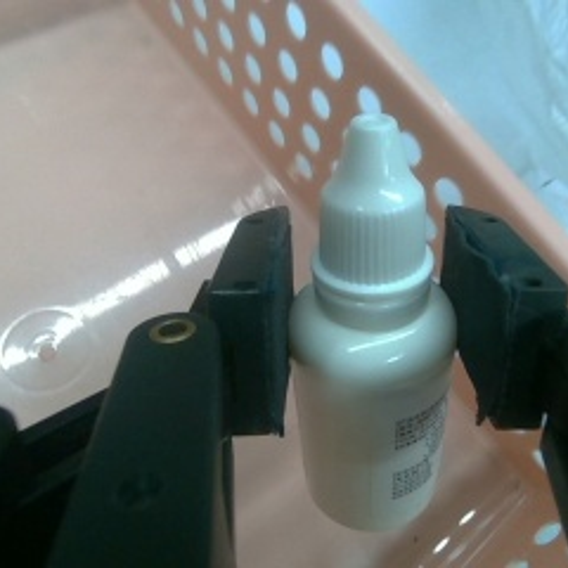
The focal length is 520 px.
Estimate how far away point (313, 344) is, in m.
0.092
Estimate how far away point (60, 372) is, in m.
0.155
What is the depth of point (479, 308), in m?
0.086
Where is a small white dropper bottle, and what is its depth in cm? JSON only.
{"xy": [372, 365], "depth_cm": 8.8}
